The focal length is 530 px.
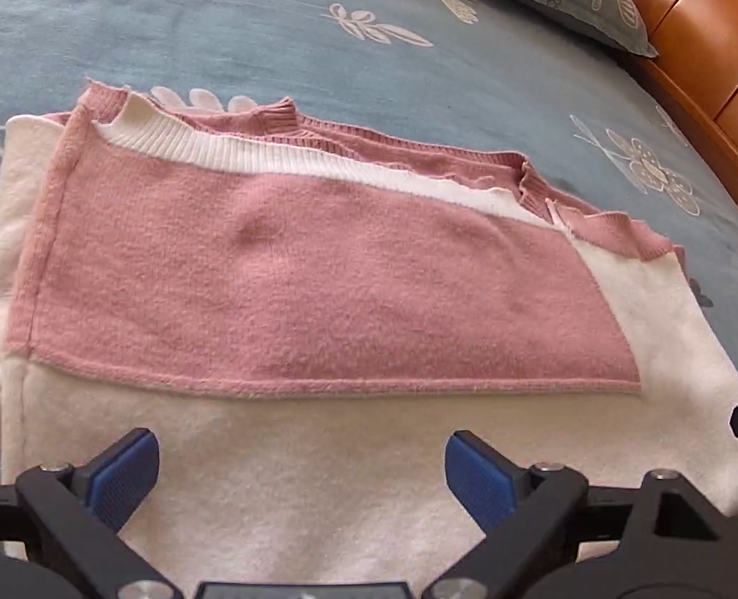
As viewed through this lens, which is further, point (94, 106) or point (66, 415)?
point (94, 106)

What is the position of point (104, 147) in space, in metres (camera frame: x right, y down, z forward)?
(-0.113, -0.067, 0.205)

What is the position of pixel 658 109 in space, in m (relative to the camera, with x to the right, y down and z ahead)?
(0.576, -0.366, 0.887)

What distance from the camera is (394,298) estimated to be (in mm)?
217

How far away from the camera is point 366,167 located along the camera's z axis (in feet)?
0.918

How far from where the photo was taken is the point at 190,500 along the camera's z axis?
0.143 metres

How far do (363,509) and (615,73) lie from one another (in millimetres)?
1022

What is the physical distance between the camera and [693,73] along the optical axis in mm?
858

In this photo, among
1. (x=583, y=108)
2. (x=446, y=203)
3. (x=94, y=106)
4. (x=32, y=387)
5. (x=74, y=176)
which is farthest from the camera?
(x=583, y=108)

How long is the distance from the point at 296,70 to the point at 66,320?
0.280 metres

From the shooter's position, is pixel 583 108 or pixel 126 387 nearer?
pixel 126 387

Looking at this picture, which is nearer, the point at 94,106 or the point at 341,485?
the point at 341,485

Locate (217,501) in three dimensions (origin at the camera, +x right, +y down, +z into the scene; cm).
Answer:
(-4.4, 6.0, 14.7)

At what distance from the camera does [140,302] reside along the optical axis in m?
0.171

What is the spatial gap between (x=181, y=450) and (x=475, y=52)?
562 millimetres

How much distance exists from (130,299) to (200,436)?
54 millimetres

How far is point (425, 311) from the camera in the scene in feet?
0.719

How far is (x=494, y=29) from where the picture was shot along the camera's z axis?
68.6 centimetres

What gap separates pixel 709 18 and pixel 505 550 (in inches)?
46.46

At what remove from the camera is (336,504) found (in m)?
0.163

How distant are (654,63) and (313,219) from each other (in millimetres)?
1059

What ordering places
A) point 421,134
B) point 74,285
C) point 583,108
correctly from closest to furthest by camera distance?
point 74,285 → point 421,134 → point 583,108

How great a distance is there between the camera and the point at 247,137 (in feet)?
0.878
